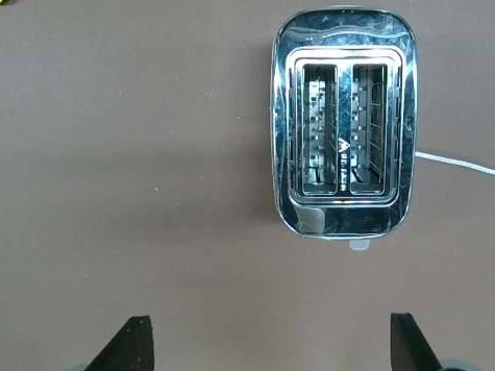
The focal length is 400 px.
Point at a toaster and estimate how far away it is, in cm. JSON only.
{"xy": [345, 120], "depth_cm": 42.8}
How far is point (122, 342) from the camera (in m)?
0.126
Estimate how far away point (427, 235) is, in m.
0.637
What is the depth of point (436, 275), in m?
0.650
